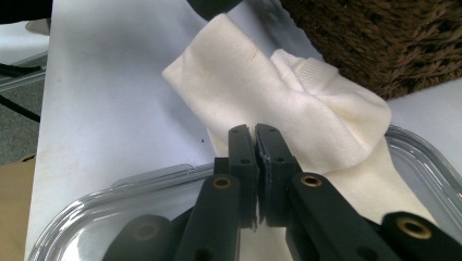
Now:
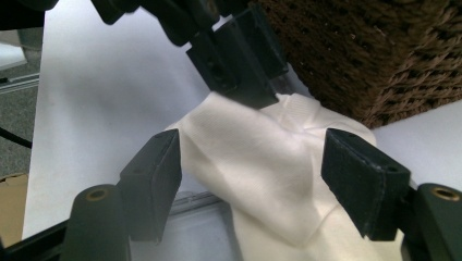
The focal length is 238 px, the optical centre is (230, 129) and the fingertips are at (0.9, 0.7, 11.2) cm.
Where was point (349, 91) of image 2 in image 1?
[366, 54]
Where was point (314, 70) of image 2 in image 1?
[328, 33]
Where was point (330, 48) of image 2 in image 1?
[346, 5]
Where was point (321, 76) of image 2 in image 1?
[336, 39]
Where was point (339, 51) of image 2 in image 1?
[356, 7]
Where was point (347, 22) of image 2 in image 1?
out of view
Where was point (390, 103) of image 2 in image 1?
[417, 66]
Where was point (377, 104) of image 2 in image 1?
[400, 66]
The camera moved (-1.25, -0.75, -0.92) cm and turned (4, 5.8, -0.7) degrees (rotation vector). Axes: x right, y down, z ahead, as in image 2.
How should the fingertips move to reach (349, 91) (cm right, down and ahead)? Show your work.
In image 1: (366, 54)
Lens distortion: small
Corrected for the turn = (366, 54) rotated by (-4, -5.8, 0.7) degrees = (334, 77)
Parallax in x = 334 - 349 = -15 px
Pixels from centre = 334 - 230 = 104 px
Depth = (focal length · move right - pixels from centre · move ahead) / parallax = (238 · (-1.25) - 104 · (-0.92)) / (-15) = (-297.5 - (-95.68)) / (-15) = -201.82 / (-15) = 13.5 cm
Right of the camera = (x - centre x) · depth / focal length = (349 - 230) · 13.5 / 238 = 6.8 cm
Down from the camera = (y - centre y) · depth / focal length = (91 - 129) · 13.5 / 238 = -2.2 cm
Offset = (right, down, depth) - fingertips = (6.8, -2.2, 13.5) - (0.9, 0.7, 11.2) = (5.9, -2.9, 2.3) cm
Between the fingers? no
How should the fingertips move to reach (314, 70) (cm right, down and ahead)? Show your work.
In image 1: (328, 33)
Lens distortion: small
Corrected for the turn = (328, 33) rotated by (-4, -5.8, 0.7) degrees = (300, 56)
Parallax in x = 300 - 314 = -14 px
Pixels from centre = 300 - 230 = 70 px
Depth = (focal length · move right - pixels from centre · move ahead) / parallax = (238 · (-1.25) - 70 · (-0.92)) / (-14) = (-297.5 - (-64.4)) / (-14) = -233.1 / (-14) = 16.6 cm
Right of the camera = (x - centre x) · depth / focal length = (314 - 230) · 16.6 / 238 = 5.9 cm
Down from the camera = (y - centre y) · depth / focal length = (70 - 129) · 16.6 / 238 = -4.1 cm
Offset = (right, down, depth) - fingertips = (5.9, -4.1, 16.6) - (0.9, 0.7, 11.2) = (5.0, -4.8, 5.4) cm
Between the fingers? no
